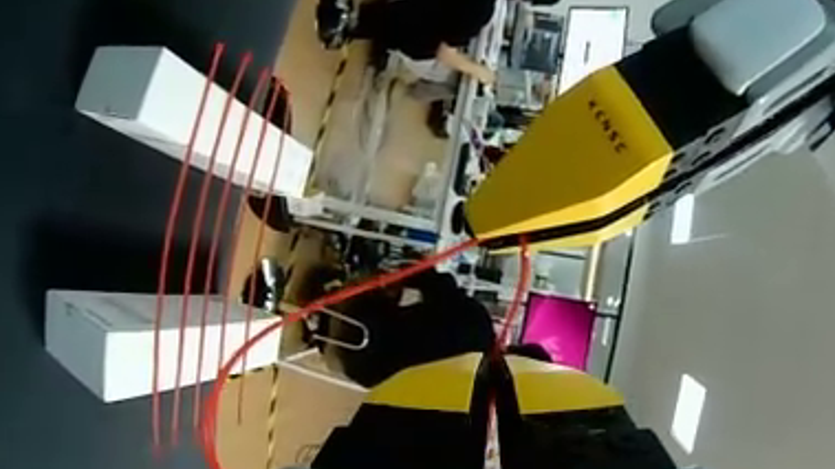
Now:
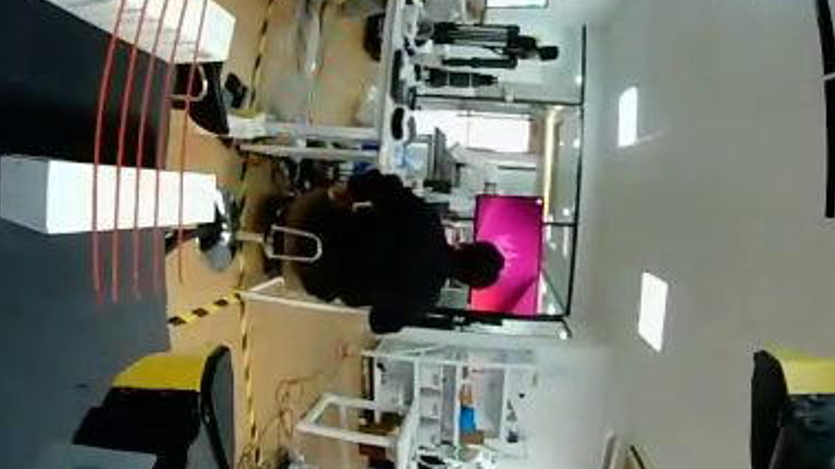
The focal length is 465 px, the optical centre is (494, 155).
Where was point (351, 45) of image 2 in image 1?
[415, 122]
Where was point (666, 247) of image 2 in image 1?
[709, 351]
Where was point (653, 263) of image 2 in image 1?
[694, 365]
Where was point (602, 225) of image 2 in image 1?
[646, 322]
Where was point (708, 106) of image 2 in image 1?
[766, 215]
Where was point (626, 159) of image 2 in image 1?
[678, 258]
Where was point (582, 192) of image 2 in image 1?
[629, 285]
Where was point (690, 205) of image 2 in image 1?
[739, 313]
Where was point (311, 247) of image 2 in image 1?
[358, 335]
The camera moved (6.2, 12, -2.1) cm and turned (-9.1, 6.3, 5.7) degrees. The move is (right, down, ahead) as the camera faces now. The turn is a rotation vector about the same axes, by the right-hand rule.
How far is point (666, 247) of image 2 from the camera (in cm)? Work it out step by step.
In image 1: (709, 351)
Lens distortion: too large to triangulate
Depth by eye: about 353.4 cm
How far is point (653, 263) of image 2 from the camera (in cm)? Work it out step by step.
In image 1: (694, 365)
Lens distortion: too large to triangulate
Depth by eye: about 377.8 cm
